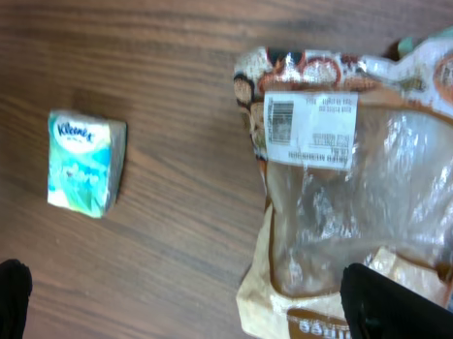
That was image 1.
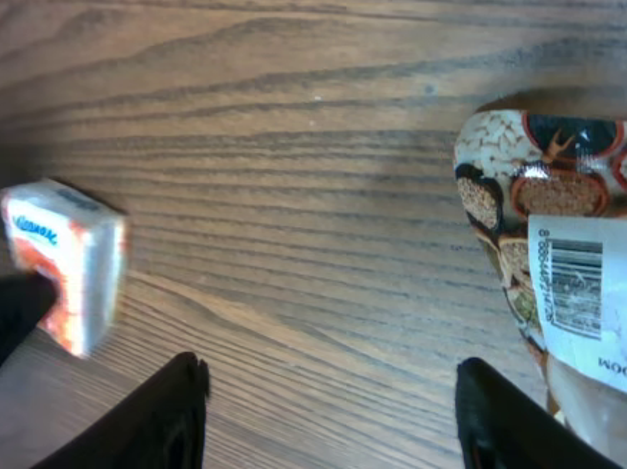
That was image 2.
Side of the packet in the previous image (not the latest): left.
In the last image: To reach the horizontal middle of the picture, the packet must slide right.
